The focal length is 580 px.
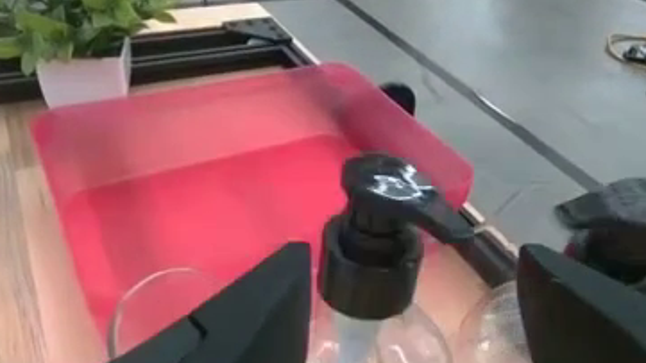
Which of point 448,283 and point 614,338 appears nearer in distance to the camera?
point 614,338

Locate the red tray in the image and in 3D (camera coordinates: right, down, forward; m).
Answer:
(217,181), at (-0.083, 0.000, 0.472)

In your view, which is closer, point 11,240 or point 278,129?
point 11,240

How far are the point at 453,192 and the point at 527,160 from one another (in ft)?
5.968

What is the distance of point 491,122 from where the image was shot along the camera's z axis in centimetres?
229.0

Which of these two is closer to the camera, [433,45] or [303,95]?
[303,95]

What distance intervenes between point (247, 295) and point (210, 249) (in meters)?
0.338

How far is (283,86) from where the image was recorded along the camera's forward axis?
50.3 centimetres

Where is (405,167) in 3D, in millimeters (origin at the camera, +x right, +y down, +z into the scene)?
(28, -5, 198)

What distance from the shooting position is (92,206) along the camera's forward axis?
1.432 ft

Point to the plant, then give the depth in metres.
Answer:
[67, 4], 0.438 metres

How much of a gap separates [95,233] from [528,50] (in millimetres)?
2831

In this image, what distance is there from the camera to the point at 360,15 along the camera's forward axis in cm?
305.5

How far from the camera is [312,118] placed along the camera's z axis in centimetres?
53.3

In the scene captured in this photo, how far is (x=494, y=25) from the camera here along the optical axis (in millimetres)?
3104

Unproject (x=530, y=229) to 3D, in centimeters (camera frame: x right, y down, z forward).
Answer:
(65.0, 15.0, 178.1)

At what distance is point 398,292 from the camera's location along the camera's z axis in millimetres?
192

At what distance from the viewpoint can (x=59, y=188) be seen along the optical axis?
1.336 feet

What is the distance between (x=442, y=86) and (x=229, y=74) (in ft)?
6.558
